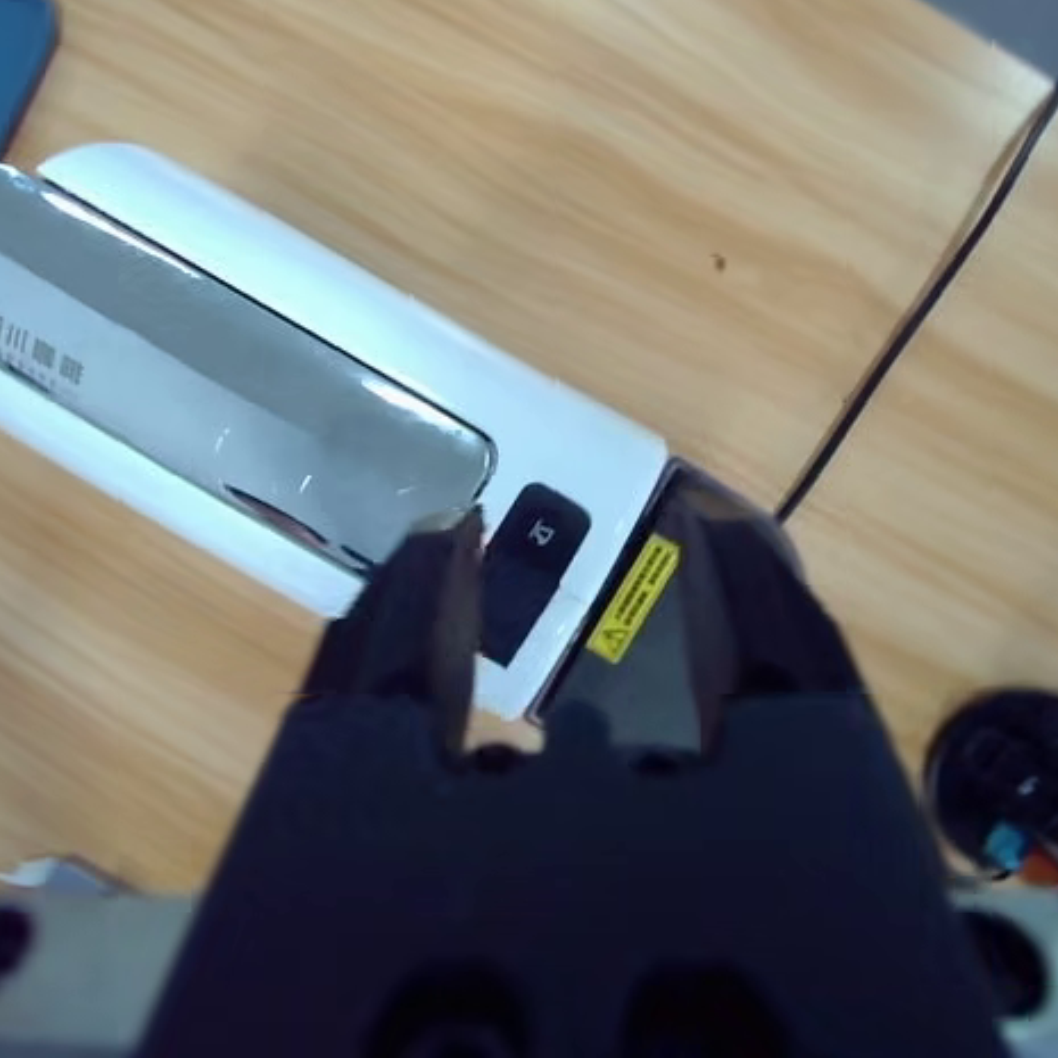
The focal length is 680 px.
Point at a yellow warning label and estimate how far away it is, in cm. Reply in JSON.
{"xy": [642, 585], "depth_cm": 22.7}
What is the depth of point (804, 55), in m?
0.38
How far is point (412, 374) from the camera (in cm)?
18.1
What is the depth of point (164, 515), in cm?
19.2
